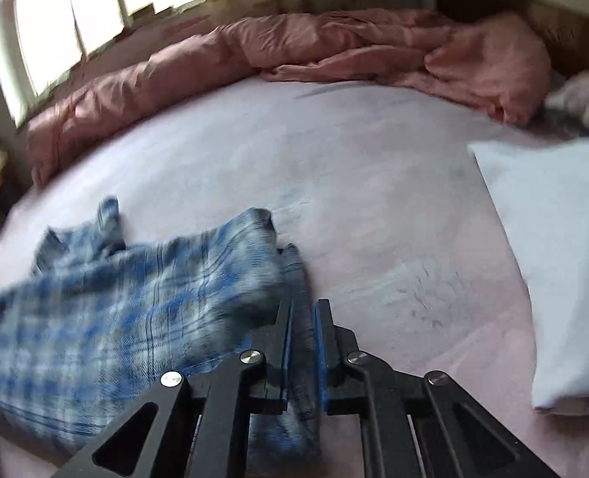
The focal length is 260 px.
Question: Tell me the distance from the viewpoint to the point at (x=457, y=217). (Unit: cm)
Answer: It's about 18.5 centimetres away.

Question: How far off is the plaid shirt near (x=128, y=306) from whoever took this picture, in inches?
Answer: The plaid shirt near (x=128, y=306) sits about 6.4 inches away.

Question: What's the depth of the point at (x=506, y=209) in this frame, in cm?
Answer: Around 14.7 centimetres.

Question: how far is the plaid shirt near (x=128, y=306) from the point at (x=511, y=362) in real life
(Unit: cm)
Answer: It's about 25.9 centimetres.

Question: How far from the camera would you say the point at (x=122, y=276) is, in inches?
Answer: Roughly 7.5 inches from the viewpoint.

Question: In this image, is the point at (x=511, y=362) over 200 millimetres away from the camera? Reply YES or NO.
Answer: NO

